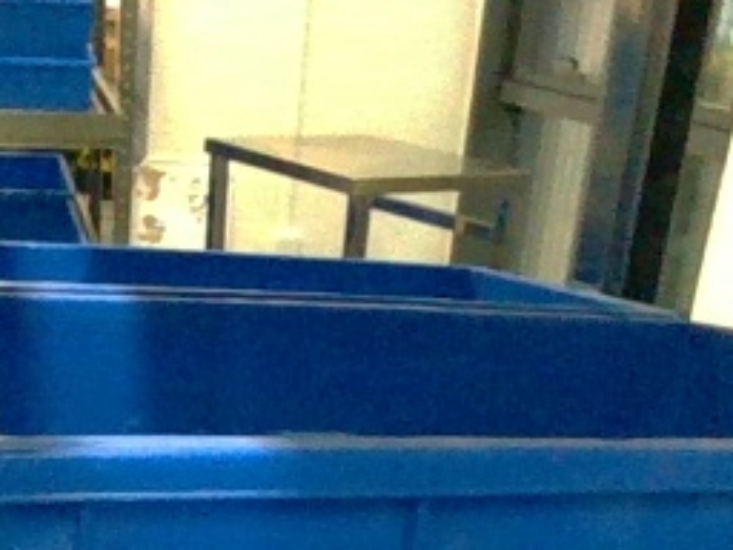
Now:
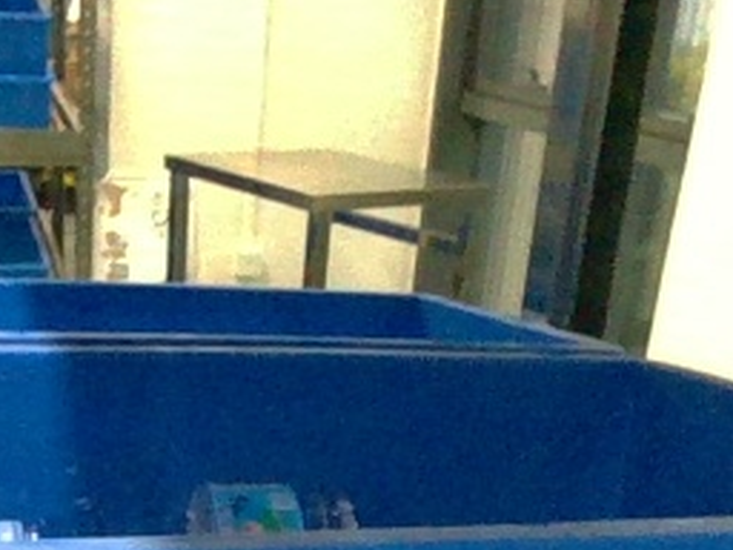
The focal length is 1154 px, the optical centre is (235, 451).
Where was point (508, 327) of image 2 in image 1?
[560, 294]
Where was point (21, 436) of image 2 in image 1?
[96, 383]
